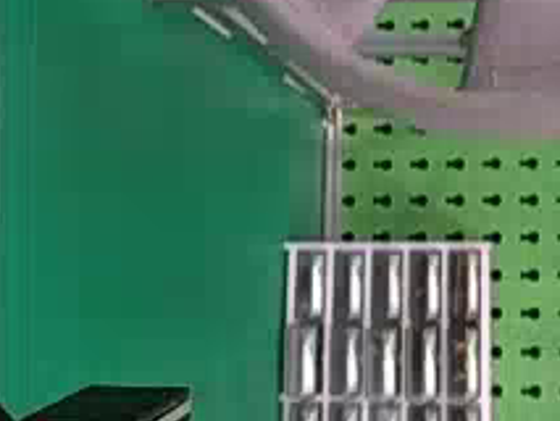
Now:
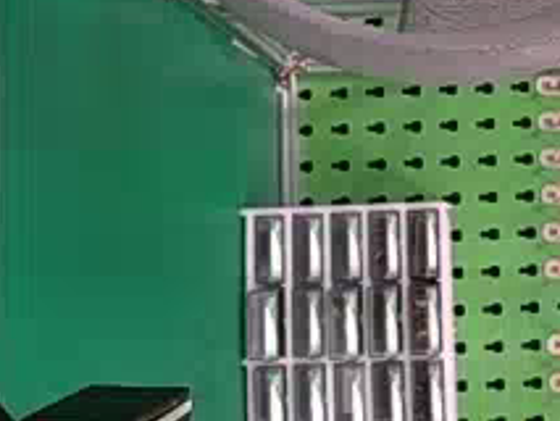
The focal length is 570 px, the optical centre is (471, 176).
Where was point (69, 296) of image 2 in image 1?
[120, 331]
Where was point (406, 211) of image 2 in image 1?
[448, 251]
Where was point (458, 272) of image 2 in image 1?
[497, 312]
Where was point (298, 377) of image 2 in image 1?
[334, 416]
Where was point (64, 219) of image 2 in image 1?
[119, 255]
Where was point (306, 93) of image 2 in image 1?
[351, 128]
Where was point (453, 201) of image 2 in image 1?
[494, 240]
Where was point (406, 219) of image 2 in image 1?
[447, 260]
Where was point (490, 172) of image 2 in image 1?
[532, 212]
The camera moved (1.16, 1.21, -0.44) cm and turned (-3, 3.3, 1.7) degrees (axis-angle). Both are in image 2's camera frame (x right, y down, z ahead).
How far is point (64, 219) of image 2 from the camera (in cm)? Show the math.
Match in image 1: (119, 255)
Lens distortion: too large to triangulate
Estimated depth ≈ 35.6 cm
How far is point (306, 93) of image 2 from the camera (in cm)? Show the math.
Match in image 1: (351, 128)
Lens distortion: small
Corrected for the turn = (351, 128) rotated by (3, -3.3, -1.7) degrees = (314, 101)
Shift in x = 314 - 306 = 8 px, too small to triangulate
Estimated depth ≈ 78.9 cm
